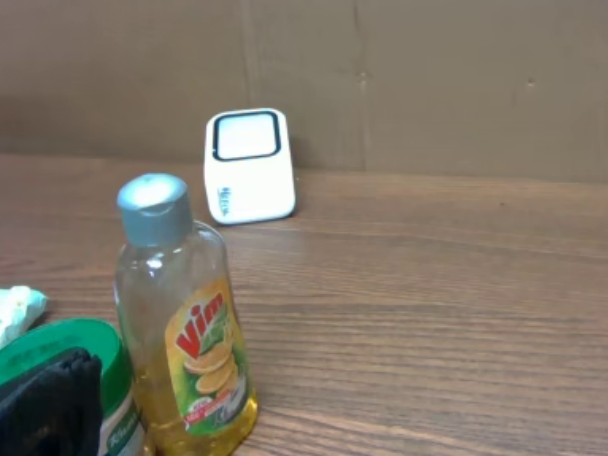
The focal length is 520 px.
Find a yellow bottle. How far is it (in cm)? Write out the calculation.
Pixel: (180, 328)
Endpoints: (123, 332), (234, 308)
Size in the image = √((234 − 123)² + (332 − 308)²) = 114 px
Physical size ≈ 5.5 cm
Depth = focal length × physical size ÷ size in the image = 520 × 5.5 ÷ 114 = 25.1 cm
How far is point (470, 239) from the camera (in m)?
0.49
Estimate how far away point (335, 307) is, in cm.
41.1
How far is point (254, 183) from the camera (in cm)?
52.7
